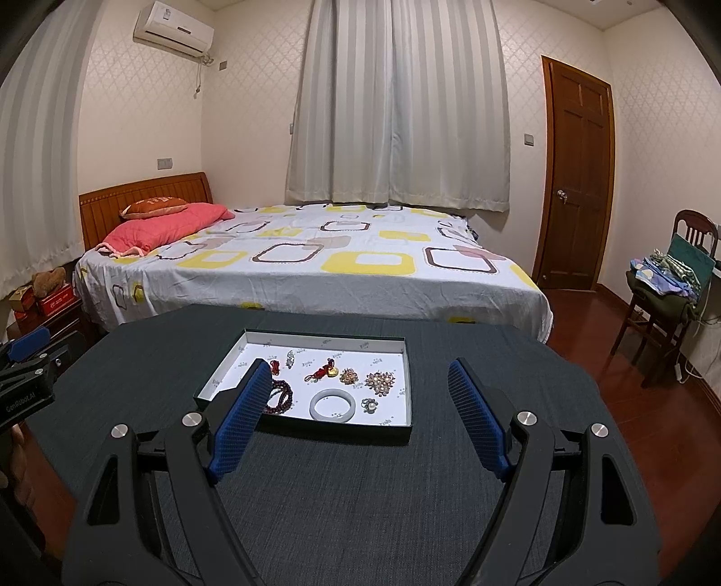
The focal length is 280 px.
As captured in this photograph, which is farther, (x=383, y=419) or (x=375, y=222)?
(x=375, y=222)

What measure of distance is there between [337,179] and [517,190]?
54.48 inches

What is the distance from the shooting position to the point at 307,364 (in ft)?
1.607

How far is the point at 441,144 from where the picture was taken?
169.7 centimetres

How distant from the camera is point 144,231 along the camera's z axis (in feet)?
3.553

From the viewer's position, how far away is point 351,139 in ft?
5.783

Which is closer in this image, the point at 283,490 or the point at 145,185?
the point at 283,490

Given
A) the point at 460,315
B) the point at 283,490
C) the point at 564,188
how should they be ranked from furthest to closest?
the point at 564,188 > the point at 460,315 > the point at 283,490

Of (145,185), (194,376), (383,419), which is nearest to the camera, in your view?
(383,419)

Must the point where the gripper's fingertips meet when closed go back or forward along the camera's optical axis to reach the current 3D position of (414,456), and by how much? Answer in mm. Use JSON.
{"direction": "forward", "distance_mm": 184}

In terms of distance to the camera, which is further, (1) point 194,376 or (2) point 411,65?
(2) point 411,65

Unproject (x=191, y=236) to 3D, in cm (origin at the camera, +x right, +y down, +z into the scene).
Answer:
(-91.5, -29.4, 128.2)

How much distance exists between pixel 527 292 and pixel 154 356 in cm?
92.5

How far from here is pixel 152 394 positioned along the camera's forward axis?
379 millimetres

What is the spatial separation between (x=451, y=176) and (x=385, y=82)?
2.730 feet

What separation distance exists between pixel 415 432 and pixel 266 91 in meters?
2.444

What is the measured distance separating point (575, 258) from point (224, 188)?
10.291ft

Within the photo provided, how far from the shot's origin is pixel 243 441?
80mm

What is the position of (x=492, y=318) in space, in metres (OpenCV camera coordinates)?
(0.347, 0.072, 0.670)

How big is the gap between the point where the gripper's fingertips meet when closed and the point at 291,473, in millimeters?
264

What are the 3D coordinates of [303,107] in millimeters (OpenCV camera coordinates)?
(-418, -1351, 1697)

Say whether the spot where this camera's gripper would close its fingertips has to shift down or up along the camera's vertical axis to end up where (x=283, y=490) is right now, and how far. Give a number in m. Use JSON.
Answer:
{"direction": "down", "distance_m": 0.204}

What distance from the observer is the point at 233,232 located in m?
1.282

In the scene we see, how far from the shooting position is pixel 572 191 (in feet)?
5.460

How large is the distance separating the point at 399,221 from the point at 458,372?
145.1 cm

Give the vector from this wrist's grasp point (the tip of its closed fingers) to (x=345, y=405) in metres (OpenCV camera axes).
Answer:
(-0.024, 0.139, 0.270)

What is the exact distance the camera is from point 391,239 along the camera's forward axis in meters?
1.079
